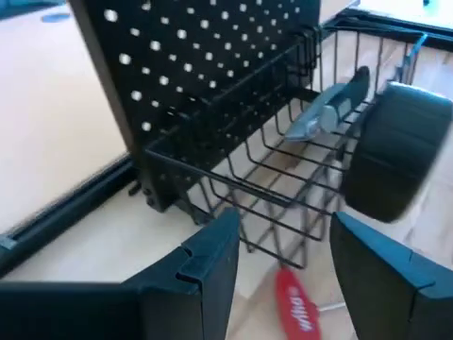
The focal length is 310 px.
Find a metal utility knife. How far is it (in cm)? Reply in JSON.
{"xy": [342, 97], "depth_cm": 36.2}
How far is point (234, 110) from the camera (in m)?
0.31
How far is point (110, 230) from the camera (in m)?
0.29
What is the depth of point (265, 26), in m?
0.31
